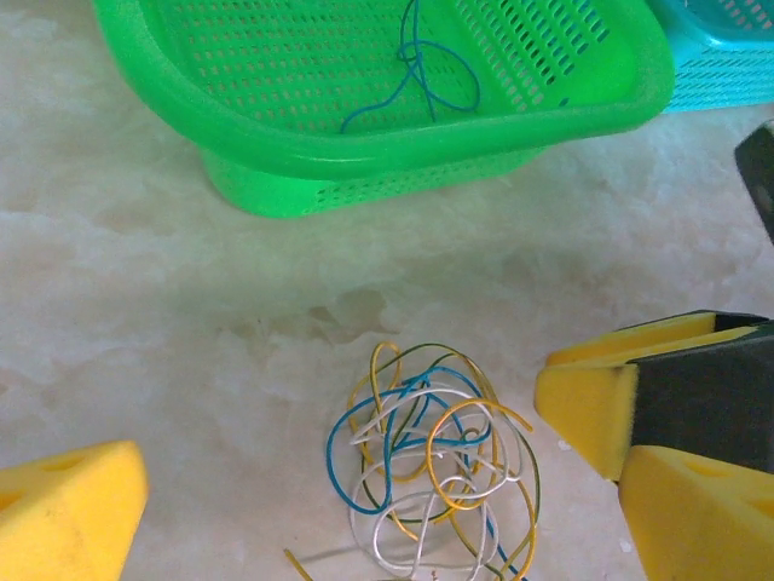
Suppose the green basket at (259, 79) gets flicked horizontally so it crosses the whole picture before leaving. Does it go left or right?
right
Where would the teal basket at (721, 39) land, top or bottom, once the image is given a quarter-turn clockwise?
bottom
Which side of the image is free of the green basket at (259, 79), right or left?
right
